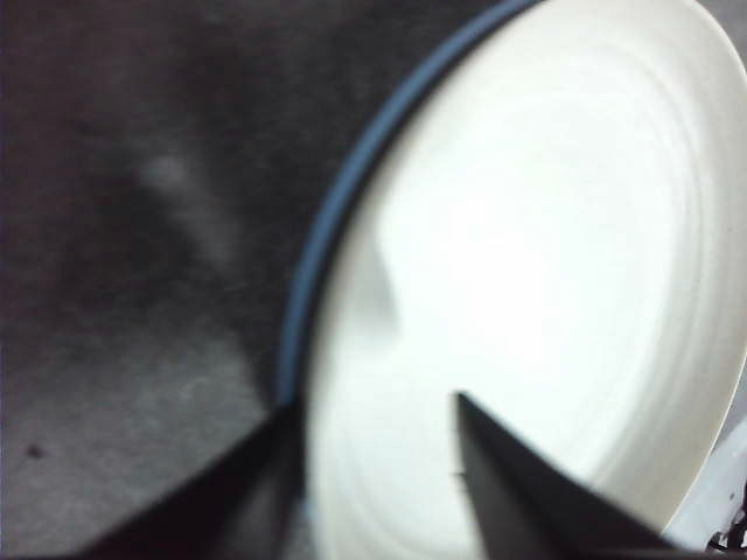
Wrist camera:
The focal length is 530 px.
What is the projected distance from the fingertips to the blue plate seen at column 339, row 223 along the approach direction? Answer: about 2.9 cm
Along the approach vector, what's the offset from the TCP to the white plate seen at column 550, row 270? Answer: about 5.7 cm
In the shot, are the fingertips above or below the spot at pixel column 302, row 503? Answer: above
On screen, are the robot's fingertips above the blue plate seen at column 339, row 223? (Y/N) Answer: N
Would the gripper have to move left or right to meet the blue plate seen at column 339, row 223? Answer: left
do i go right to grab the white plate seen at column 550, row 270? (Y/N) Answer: Y
